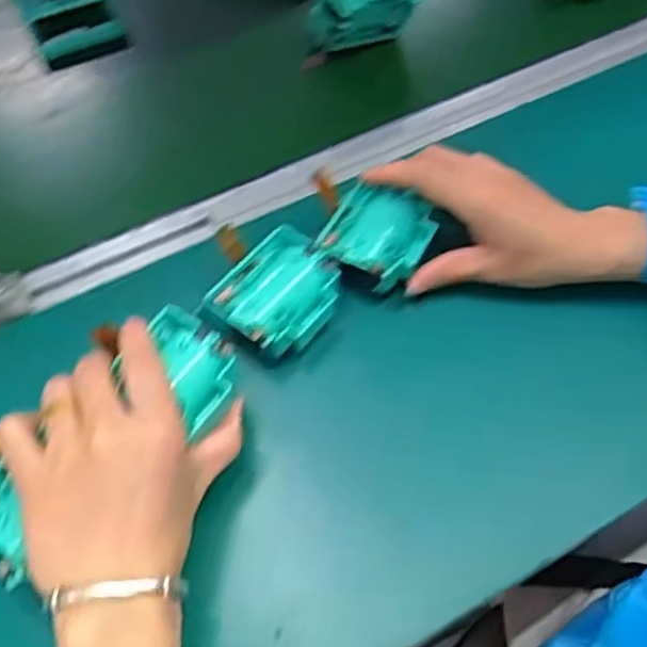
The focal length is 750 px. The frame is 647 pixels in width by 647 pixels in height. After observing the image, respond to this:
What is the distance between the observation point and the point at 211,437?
41.3 cm

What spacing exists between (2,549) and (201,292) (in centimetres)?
21.1

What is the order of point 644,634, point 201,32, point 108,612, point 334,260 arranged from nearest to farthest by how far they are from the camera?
point 644,634, point 108,612, point 334,260, point 201,32

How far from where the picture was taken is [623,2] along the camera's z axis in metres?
0.663

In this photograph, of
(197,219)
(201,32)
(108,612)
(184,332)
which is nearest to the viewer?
(108,612)

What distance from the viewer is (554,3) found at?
0.657 meters

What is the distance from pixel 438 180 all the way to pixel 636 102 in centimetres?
23.5

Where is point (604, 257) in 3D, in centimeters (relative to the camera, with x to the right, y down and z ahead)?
(18.0, -4.2, 46.5)

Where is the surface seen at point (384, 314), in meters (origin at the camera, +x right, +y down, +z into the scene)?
(0.041, -0.006, 0.502)

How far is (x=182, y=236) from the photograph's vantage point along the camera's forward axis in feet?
1.846

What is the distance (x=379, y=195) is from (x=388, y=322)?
86 millimetres

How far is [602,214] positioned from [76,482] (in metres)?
0.357

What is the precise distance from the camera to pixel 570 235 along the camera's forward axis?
47.3 cm

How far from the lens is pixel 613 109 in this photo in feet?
1.953

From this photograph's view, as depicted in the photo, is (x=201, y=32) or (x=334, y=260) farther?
(x=201, y=32)

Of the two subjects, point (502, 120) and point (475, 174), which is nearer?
point (475, 174)

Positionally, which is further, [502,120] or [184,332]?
[502,120]

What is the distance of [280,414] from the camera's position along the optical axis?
0.485 meters

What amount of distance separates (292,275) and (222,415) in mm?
106

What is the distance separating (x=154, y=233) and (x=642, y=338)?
1.170 feet

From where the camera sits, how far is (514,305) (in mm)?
502

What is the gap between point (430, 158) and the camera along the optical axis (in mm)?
485

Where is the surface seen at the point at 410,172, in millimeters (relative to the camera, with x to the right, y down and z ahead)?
(58, -100, 484)
